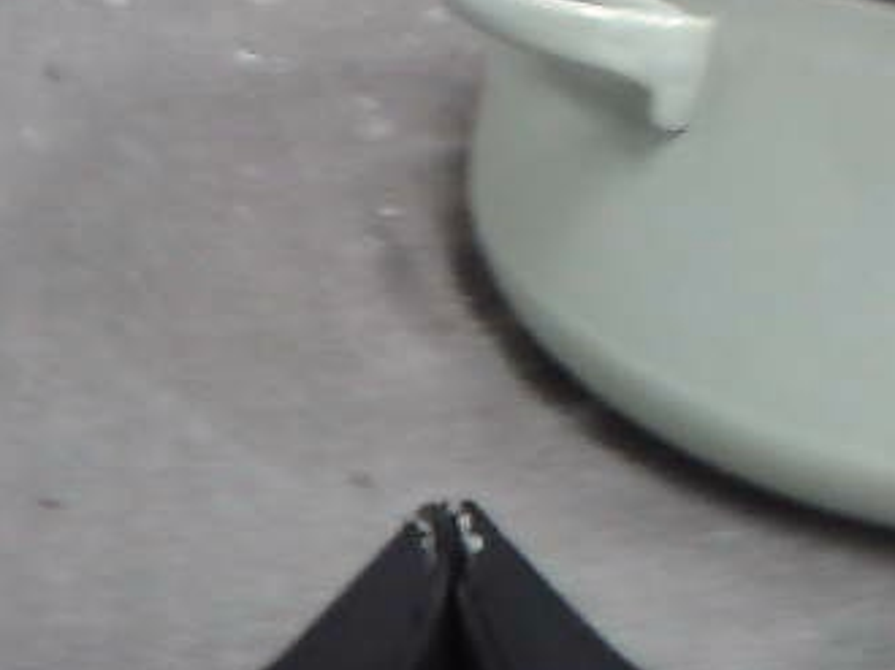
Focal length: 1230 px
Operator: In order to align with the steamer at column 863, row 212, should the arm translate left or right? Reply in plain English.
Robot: To bring the tool in line with the steamer at column 863, row 212, nudge it right.
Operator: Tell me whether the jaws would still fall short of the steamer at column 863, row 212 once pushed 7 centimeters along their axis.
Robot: Yep.
